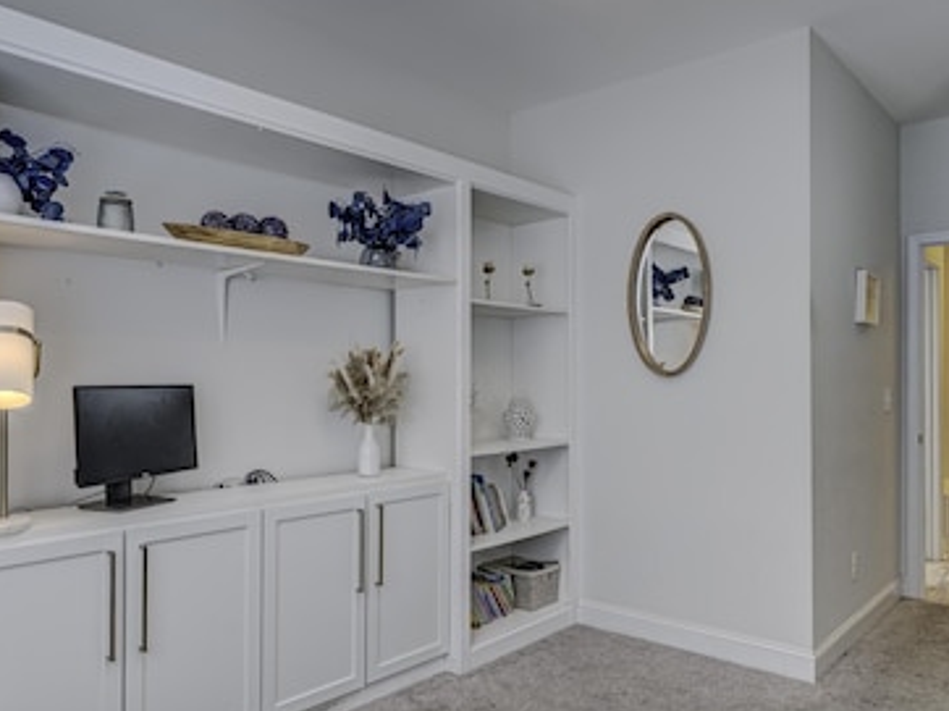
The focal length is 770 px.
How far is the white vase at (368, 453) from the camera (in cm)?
326.4
